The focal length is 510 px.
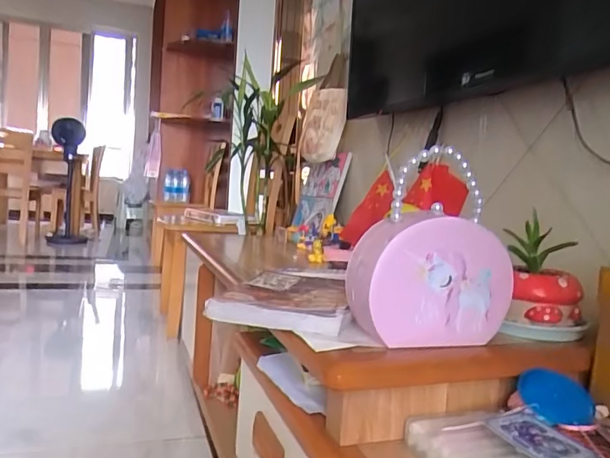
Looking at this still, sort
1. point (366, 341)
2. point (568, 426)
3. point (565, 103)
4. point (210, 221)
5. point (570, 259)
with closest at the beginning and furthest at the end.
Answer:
point (568, 426) → point (366, 341) → point (565, 103) → point (570, 259) → point (210, 221)

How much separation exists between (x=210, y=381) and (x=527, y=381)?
0.915m

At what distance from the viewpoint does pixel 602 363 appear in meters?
0.593

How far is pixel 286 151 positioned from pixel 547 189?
1.240 m

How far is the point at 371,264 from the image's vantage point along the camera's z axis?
0.563 metres

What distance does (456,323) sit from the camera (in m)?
0.585

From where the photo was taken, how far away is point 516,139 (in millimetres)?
923

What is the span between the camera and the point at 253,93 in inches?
71.16

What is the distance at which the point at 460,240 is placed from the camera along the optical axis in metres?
0.574

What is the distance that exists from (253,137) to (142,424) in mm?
1006

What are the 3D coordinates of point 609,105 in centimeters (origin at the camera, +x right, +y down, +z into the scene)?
(44.8, -18.1, 74.9)

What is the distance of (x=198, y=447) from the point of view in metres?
1.147

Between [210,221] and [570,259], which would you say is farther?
[210,221]

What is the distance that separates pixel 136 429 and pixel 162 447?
0.088 m

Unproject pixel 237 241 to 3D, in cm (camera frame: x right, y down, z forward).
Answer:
(-24.0, 4.4, 180.8)

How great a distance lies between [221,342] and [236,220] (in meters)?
0.777

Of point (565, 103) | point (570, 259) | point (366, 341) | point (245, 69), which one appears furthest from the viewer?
point (245, 69)

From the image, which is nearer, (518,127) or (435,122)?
(518,127)

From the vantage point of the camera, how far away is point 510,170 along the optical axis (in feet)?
3.075

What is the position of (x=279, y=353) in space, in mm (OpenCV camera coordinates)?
(-40, 193, 794)

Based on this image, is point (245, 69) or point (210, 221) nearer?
point (245, 69)

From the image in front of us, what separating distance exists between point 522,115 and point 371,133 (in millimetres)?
578

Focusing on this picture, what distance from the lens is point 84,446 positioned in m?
1.133
